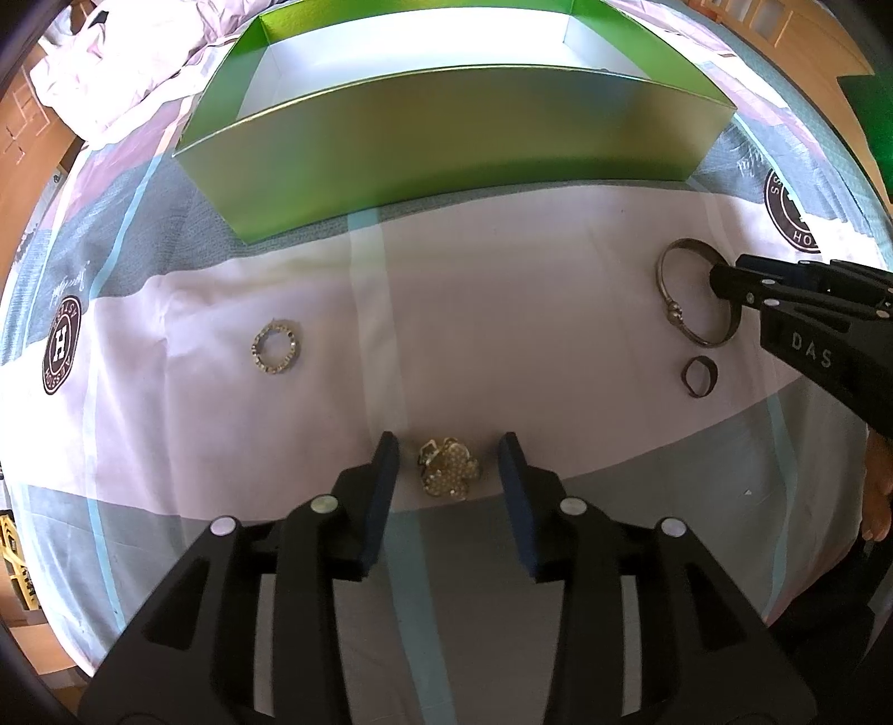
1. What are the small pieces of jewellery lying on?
They are lying on a striped cloth in pale pink, grey and blue.
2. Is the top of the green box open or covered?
Open
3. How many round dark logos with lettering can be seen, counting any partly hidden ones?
Two logos
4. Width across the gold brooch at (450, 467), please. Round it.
I'd estimate 2 cm.
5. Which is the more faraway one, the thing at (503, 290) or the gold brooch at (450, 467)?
The farther one is the thing at (503, 290).
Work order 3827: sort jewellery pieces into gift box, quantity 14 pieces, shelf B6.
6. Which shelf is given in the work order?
The work order gives shelf B6.
